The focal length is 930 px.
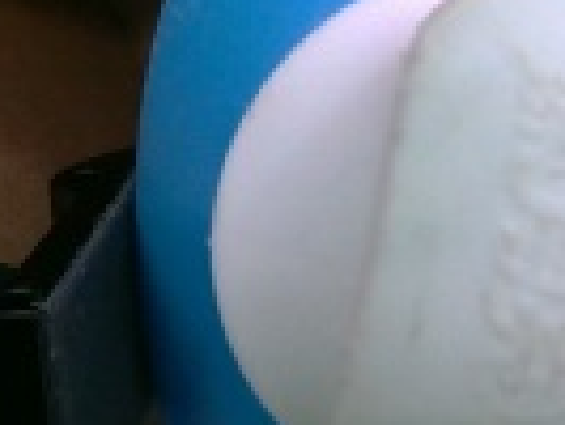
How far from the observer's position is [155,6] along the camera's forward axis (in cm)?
24.0

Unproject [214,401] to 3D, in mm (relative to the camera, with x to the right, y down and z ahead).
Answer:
(-6, 17, 85)

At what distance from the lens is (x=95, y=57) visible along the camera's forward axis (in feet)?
0.670

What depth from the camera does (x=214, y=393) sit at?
0.085 m

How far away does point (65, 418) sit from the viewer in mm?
75

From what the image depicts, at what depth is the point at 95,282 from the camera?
0.081 metres

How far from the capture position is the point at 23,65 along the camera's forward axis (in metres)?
0.167

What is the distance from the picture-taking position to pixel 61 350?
0.074 metres

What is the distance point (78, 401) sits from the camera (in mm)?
77

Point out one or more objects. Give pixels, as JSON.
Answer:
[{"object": "ball", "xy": [443, 261]}]
